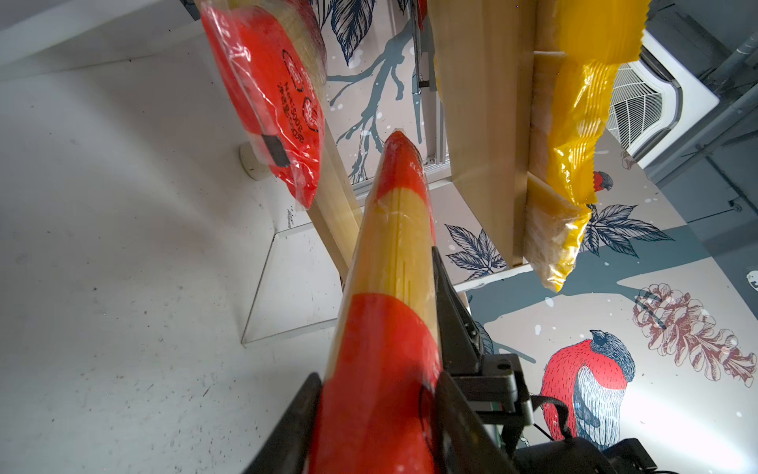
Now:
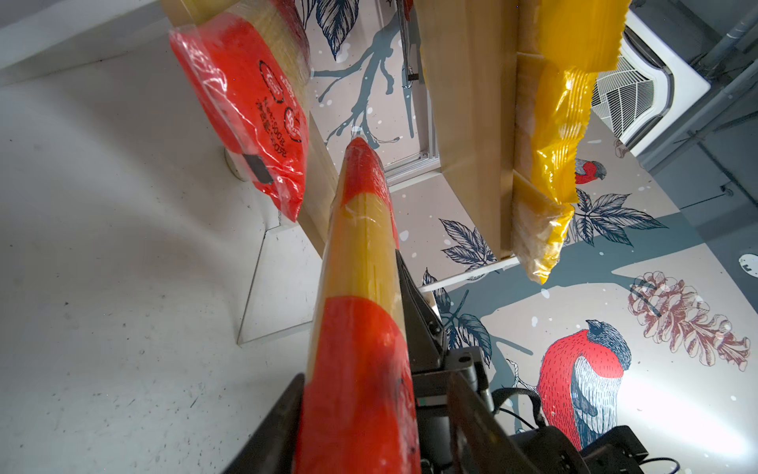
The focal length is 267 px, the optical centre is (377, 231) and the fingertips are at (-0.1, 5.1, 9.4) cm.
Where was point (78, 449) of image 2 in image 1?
[102, 427]
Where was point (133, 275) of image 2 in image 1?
[153, 265]
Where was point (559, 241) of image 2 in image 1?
[575, 245]
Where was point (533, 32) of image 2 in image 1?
[552, 28]
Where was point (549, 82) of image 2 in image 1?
[568, 78]
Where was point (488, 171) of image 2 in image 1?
[501, 174]
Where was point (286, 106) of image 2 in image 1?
[305, 96]
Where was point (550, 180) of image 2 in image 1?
[567, 179]
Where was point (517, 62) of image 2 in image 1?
[534, 61]
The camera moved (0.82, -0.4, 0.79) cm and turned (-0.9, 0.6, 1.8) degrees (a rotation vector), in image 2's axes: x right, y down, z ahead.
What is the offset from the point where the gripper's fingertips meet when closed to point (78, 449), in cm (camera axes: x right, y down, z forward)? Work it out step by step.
Match in image 1: (102, 427)
Lens distortion: small
With the camera's turn undone = (102, 427) rotated by (0.9, -0.6, -1.8) degrees = (106, 431)
Shift in x = 106 - 78 = 28 px
Pixels from centre = 106 - 377 = -271 px
Depth = (focal length * move right - pixels from centre * move ahead) / shift = (267 * 0.82 - (-271) * 0.79) / 28 = (218.94 - (-214.09)) / 28 = 433.03 / 28 = 15.5 cm
Right of the camera ≈ -17.4 cm
Down from the camera ≈ 11.9 cm
Offset = (right, down, depth) - fingertips = (-17.4, 11.9, 15.5) - (-0.1, 5.1, 9.4) = (-17.3, 6.8, 6.1) cm
Between the fingers? no
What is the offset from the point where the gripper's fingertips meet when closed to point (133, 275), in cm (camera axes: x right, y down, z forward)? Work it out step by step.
Match in image 1: (153, 265)
Lens distortion: small
With the camera's turn undone = (153, 265) rotated by (0.9, -0.6, -1.8) degrees = (150, 268)
Shift in x = 150 - 133 = 17 px
Pixels from centre = 150 - 377 = -227 px
Depth = (focal length * move right - pixels from centre * move ahead) / shift = (267 * 0.82 - (-227) * 0.79) / 17 = (218.94 - (-179.33)) / 17 = 398.27 / 17 = 23.4 cm
Right of the camera ≈ -21.5 cm
Down from the camera ≈ 3.6 cm
Offset = (right, down, depth) - fingertips = (-21.5, 3.6, 23.4) - (-0.1, 5.1, 9.4) = (-21.4, -1.5, 14.0) cm
Between the fingers? no
